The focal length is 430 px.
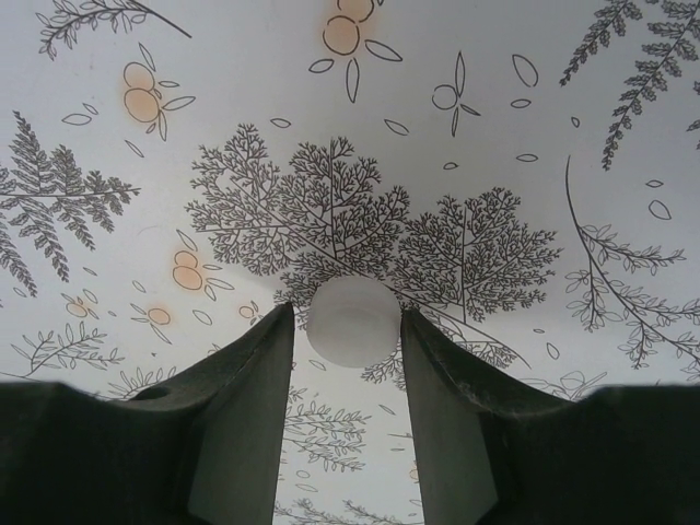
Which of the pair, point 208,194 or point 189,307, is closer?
point 208,194

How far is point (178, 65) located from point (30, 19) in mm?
41

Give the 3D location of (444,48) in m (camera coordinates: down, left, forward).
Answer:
(-0.054, -0.024, 0.110)

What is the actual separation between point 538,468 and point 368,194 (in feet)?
0.318

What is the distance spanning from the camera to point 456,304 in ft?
0.492

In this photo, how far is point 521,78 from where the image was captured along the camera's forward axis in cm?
11.2

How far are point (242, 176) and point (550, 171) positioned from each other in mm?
92

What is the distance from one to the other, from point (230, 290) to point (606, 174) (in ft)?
0.417

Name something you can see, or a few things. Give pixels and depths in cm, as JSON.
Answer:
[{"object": "small white bottle cap", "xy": [352, 323], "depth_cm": 14.1}]

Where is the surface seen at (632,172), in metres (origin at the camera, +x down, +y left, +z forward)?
(-0.025, -0.080, 0.121)

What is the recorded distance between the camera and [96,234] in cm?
14.9

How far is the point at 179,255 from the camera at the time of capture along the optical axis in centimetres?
15.0

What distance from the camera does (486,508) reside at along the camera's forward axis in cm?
6.3

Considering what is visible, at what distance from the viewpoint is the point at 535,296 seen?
14.6cm

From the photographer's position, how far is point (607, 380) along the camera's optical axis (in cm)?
16.1

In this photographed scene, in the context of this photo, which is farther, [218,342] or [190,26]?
[218,342]

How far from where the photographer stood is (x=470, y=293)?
147 millimetres

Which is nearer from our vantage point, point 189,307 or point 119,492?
point 119,492
